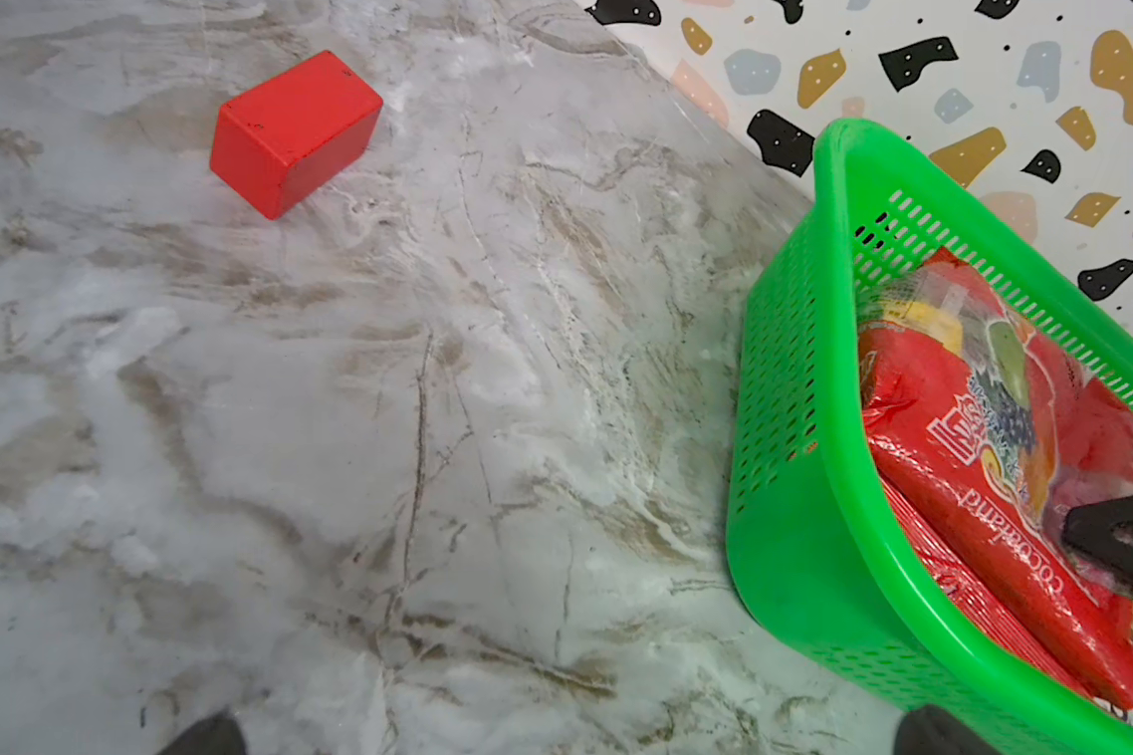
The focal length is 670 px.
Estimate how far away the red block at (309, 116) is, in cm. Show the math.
Actual span ~ 6.1 cm
Opposite edges: (225, 181), (360, 78)
Span in pixels = sqrt((360 - 225)**2 + (181 - 78)**2) = 170 px
Depth = focal length * actual span / span in pixels = 670 * 6.1 / 170 = 24.0 cm
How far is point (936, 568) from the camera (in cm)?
23.0
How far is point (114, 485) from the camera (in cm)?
17.8
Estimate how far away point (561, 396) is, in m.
0.27
